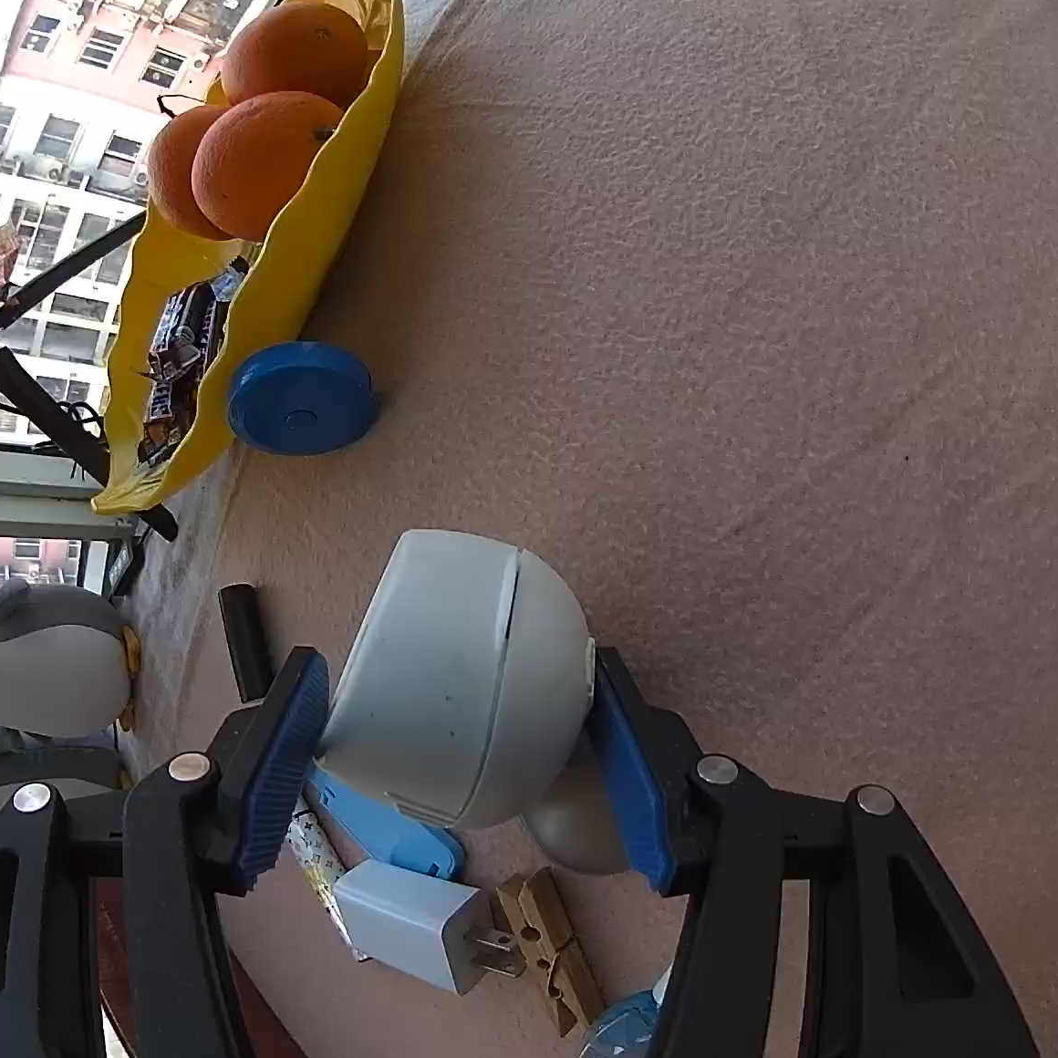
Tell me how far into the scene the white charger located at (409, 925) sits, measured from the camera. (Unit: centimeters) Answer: approx. 13.2 cm
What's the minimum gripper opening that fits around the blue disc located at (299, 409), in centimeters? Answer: approx. 4.8 cm
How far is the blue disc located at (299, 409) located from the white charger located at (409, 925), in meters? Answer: approx. 0.163 m
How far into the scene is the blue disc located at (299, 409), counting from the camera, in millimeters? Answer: approx. 174 mm
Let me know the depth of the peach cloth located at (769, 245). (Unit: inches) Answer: approx. 4.0 in
